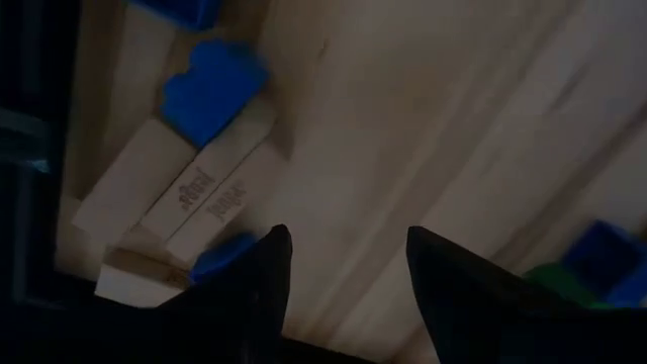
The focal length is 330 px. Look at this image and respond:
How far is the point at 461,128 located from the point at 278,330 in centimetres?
12.2

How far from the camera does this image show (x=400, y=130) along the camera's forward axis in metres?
0.154

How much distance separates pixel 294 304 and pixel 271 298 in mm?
144

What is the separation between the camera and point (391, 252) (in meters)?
0.189

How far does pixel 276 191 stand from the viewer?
0.555ft

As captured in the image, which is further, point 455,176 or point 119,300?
point 119,300

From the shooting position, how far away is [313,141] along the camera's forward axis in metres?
0.156

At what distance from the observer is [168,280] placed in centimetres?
18.1

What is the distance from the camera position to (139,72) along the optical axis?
0.456ft

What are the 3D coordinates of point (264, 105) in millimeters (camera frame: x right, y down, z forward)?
(-25, -32, 134)

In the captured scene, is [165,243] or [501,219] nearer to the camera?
[165,243]

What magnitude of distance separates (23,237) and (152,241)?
5.7 cm

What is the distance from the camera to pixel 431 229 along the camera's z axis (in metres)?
0.181

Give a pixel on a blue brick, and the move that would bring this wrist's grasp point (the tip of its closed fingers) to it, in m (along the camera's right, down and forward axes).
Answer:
[210,90], offset (-0.051, -0.052, 0.005)

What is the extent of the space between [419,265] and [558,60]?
0.115m

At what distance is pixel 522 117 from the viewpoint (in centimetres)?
15.2

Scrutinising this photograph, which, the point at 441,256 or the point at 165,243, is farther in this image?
the point at 165,243

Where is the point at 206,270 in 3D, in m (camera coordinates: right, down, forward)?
(-0.061, 0.044, 0.168)
